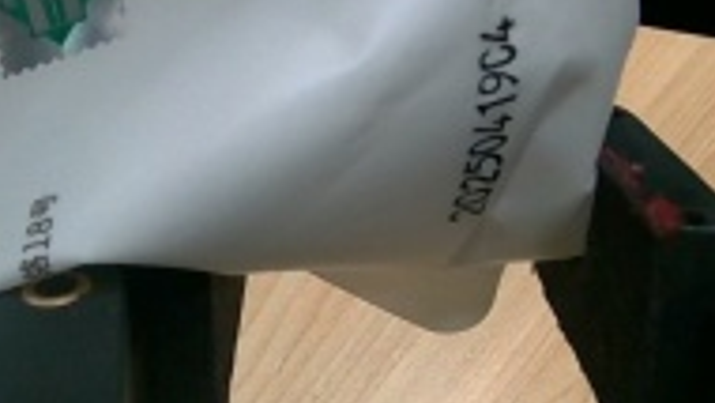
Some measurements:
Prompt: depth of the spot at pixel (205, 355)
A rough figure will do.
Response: 75 millimeters

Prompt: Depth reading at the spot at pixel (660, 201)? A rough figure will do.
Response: 76 millimeters

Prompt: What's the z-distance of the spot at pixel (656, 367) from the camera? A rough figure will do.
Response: 76 millimeters

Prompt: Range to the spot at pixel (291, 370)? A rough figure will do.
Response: 251 millimeters

